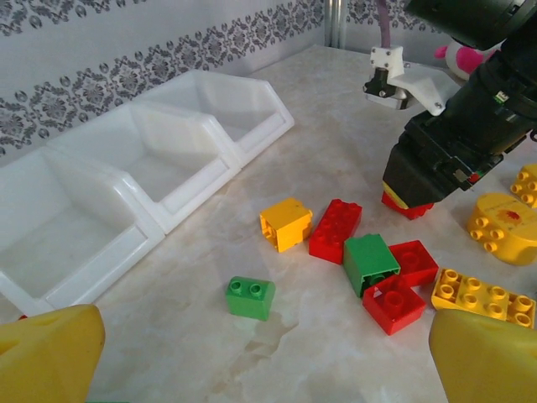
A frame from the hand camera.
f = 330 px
Input: Which of the two gets the smaller horizontal pixel coordinate, the small green block near (248, 295) or the green brick near (370, 262)?
Output: The small green block.
Input: From the camera's angle, does the small green block near (248, 295) head right if it's pushed away from the green brick near (370, 262)?
Output: No.
